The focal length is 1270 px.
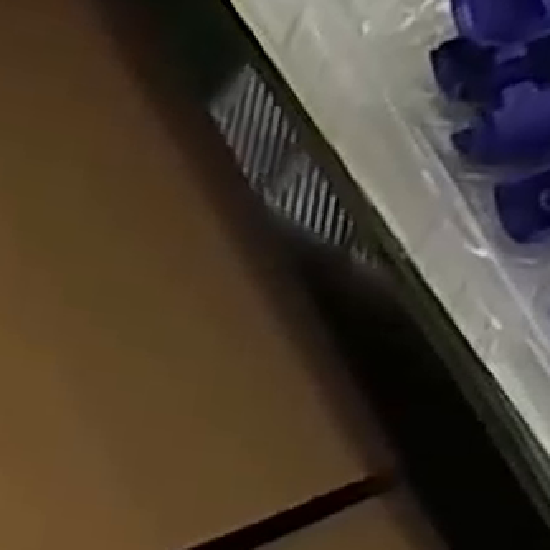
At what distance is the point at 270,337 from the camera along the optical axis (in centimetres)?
58.6

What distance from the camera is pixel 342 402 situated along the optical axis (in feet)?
1.871

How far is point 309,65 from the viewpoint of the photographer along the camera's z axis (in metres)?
0.475

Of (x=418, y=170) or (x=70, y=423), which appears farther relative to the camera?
(x=70, y=423)

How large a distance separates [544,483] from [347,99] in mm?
151

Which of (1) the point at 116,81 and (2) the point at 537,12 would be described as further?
(1) the point at 116,81

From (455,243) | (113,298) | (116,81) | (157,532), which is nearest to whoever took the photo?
(455,243)

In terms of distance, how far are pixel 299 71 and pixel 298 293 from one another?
14.8 cm

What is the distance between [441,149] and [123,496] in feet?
0.648

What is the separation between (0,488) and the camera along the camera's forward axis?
52.1 cm

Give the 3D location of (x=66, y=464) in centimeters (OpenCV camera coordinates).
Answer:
(-8.9, 8.1, 53.3)

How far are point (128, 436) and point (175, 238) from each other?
11.3 cm

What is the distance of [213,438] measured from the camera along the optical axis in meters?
0.549

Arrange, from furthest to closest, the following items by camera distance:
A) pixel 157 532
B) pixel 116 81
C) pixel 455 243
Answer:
1. pixel 116 81
2. pixel 157 532
3. pixel 455 243

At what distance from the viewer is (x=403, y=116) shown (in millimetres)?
465

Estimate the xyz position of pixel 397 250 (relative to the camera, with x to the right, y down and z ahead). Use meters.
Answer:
(0.043, -0.009, 0.452)

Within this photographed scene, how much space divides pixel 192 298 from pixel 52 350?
72 millimetres

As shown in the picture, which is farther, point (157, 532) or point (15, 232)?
point (15, 232)

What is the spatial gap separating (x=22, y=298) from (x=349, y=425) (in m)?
0.161

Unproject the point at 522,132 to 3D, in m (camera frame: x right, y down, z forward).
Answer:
(0.084, -0.048, 0.442)

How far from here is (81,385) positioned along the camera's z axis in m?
0.556

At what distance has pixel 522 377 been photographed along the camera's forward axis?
0.416 metres

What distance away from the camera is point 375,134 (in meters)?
0.457
